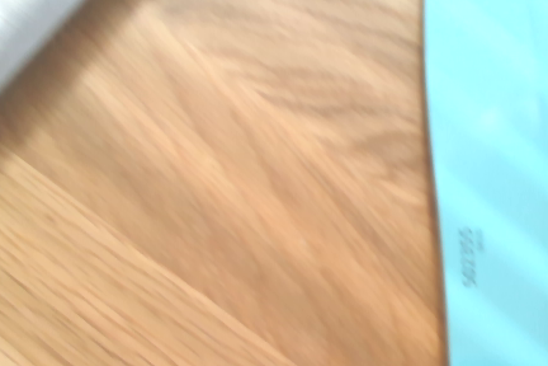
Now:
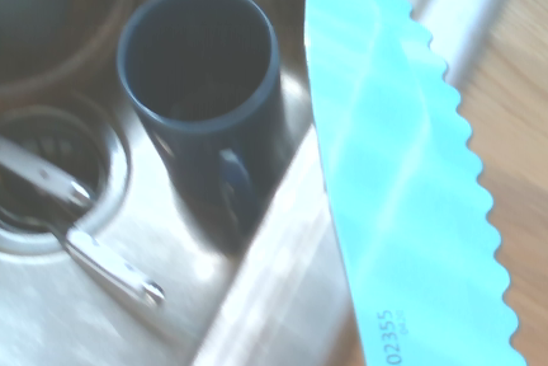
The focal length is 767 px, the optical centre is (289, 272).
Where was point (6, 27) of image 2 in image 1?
out of view
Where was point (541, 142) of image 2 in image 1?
out of view
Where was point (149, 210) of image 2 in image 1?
out of view
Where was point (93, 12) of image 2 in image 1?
out of view
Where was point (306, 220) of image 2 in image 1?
out of view
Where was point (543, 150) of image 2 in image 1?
out of view
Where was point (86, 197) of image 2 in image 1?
out of view
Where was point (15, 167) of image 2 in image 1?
out of view
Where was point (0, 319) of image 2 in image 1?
out of view
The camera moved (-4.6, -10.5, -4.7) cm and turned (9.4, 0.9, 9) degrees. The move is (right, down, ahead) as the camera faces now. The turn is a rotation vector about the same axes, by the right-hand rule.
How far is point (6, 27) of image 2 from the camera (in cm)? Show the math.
Same point in image 1: out of view, so can't triangulate
Depth by eye ≈ 49.4 cm
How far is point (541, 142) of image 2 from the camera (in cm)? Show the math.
Same point in image 1: out of view, so can't triangulate
Depth by eye ≈ 28.9 cm
